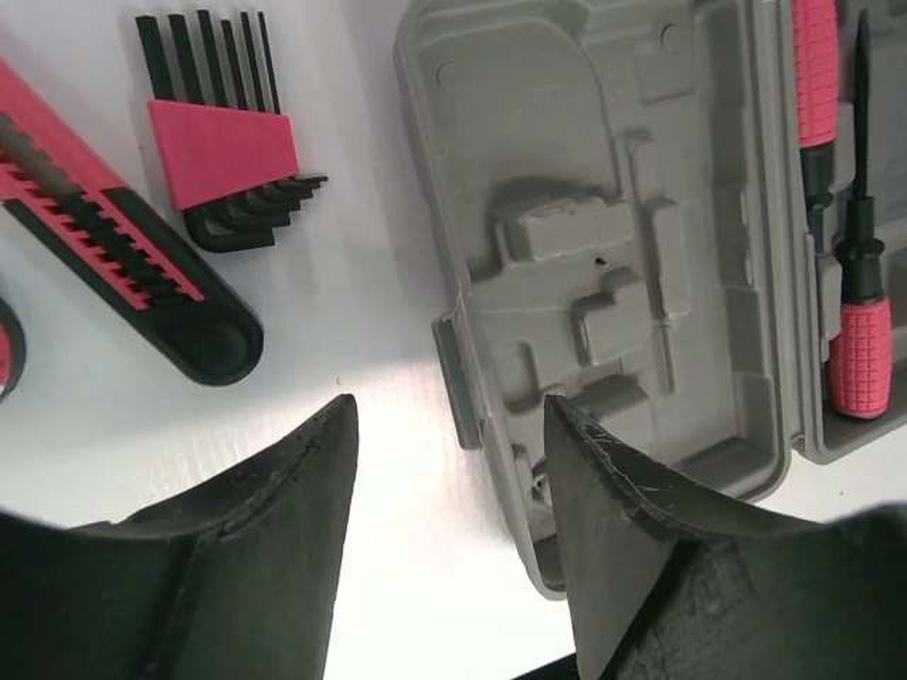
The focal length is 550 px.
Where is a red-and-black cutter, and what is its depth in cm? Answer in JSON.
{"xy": [58, 187], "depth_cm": 13.4}
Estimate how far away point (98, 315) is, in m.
0.152
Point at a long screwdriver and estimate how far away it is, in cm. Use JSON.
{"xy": [860, 350], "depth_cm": 22.8}
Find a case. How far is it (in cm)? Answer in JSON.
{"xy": [605, 148], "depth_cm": 18.6}
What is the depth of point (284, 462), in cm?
9.8
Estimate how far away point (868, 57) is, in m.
0.201
